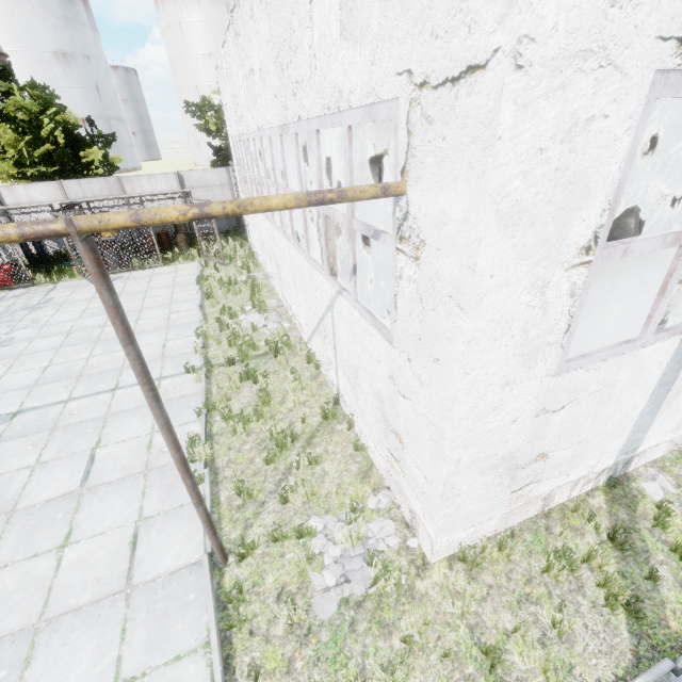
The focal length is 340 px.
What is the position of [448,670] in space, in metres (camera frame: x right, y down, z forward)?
(1.14, 3.52, 3.64)

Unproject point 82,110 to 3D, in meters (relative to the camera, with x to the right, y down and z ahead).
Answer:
(-58.07, -51.84, 76.62)

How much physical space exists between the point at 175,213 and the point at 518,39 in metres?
2.39

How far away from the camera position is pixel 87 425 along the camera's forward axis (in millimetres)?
7211

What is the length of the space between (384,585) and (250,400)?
459 centimetres

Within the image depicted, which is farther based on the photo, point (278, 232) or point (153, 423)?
point (278, 232)

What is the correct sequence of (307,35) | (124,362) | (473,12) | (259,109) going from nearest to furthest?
(473,12) → (307,35) → (259,109) → (124,362)

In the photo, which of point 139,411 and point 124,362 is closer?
point 139,411

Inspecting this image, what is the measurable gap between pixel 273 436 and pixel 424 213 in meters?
4.79

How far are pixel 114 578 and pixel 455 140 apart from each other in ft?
20.8

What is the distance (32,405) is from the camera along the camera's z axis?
25.9ft

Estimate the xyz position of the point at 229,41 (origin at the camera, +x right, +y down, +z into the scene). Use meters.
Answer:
(-3.34, -9.00, 10.23)

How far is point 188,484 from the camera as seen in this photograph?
379 cm

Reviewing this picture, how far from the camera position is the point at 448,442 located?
340 cm

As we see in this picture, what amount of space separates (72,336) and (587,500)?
539 inches

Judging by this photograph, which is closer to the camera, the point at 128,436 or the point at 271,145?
the point at 128,436

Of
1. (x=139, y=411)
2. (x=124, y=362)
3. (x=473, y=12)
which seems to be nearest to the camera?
(x=473, y=12)

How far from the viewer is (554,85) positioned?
2020mm

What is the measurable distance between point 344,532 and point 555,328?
3862 millimetres

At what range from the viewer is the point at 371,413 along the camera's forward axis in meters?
5.50

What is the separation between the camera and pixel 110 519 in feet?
17.5

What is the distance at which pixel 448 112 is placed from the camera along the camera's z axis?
2373 mm

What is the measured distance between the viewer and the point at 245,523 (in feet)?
16.9
